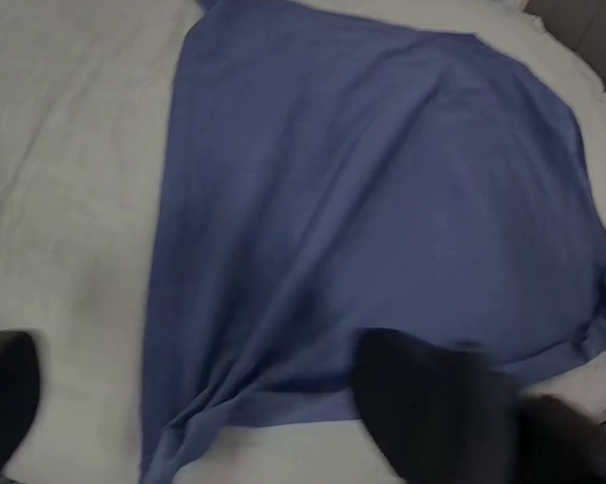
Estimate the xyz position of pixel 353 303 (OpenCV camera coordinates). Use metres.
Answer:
(0.034, 0.040, 0.222)

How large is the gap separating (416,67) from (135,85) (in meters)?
0.333

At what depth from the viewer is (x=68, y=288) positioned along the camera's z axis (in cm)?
16.3

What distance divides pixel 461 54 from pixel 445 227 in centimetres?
32.8

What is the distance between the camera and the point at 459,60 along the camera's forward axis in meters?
0.429

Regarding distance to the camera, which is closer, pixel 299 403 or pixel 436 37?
pixel 299 403

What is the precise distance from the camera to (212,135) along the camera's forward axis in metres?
0.243

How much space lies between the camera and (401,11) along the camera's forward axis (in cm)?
48.3

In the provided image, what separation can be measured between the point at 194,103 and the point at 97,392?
22.6 centimetres

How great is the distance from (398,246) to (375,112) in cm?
13.9

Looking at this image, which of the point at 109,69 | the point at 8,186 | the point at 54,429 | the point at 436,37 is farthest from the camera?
the point at 436,37

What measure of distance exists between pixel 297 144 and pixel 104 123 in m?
0.155

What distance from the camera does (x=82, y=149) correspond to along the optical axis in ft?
0.662

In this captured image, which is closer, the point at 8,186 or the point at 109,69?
the point at 8,186

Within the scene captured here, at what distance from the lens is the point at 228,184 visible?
0.751ft

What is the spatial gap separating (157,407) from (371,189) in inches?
8.40

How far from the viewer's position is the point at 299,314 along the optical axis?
207 mm

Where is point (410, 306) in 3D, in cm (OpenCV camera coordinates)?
(7.6, 4.6, 23.5)

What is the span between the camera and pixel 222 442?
0.165 m

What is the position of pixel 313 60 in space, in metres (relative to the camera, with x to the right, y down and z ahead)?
(0.020, -0.188, 0.327)

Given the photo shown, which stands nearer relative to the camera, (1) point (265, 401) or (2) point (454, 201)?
(1) point (265, 401)

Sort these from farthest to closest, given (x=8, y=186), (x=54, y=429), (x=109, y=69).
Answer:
(x=109, y=69)
(x=8, y=186)
(x=54, y=429)

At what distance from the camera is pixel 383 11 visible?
0.459m
